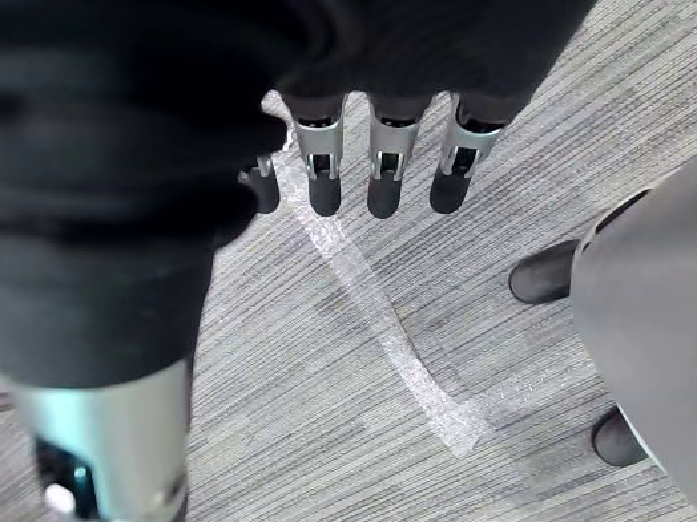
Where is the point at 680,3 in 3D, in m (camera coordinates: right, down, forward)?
(0.411, -0.319, 0.538)

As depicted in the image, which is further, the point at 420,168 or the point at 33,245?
the point at 420,168

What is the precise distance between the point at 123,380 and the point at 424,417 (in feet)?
2.013

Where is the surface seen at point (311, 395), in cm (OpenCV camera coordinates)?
(-6.1, 22.7, 65.8)

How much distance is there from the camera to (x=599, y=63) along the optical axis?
0.559 metres

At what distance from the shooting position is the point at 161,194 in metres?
0.051

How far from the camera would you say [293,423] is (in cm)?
66.3

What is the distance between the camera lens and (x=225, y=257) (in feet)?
2.331

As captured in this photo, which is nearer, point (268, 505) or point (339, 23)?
point (339, 23)

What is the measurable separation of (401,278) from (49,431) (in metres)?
0.586

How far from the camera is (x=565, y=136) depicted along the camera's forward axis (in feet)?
1.863

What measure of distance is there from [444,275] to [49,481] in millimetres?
585

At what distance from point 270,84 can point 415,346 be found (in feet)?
1.938

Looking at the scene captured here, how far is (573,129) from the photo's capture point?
566mm

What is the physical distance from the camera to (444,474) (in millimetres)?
596

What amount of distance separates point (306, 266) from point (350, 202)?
0.127 meters

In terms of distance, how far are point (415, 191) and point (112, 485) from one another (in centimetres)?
59.7

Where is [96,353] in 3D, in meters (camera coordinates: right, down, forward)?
(-0.036, 0.013, 0.054)

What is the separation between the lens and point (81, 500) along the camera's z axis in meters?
0.061

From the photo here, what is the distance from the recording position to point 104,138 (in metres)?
0.044

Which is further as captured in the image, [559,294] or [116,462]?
[559,294]
